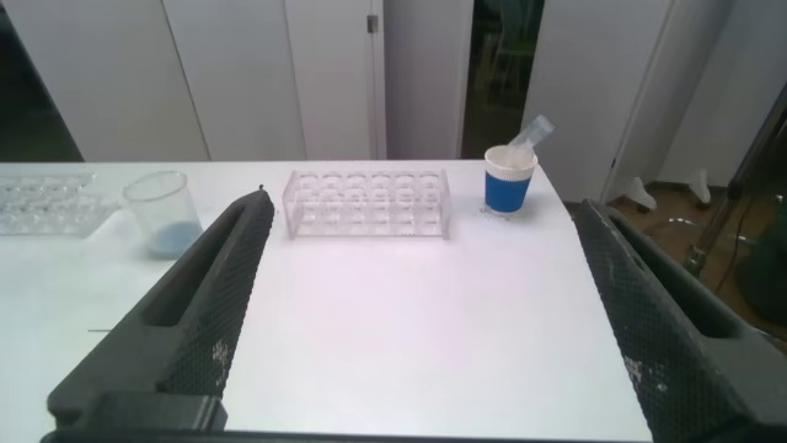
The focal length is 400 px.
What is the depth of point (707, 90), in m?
1.639
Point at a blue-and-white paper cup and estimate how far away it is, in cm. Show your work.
Position in the image: (507, 179)
Edge pixels: (486, 179), (530, 179)
Span in the image = 530 - 486 = 44 px
True span ≈ 6.4 cm
Distance from the camera = focal length × true span / span in the image = 400 × 6.4 / 44 = 58.2 cm
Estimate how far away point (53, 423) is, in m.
0.381
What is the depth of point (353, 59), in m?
1.149
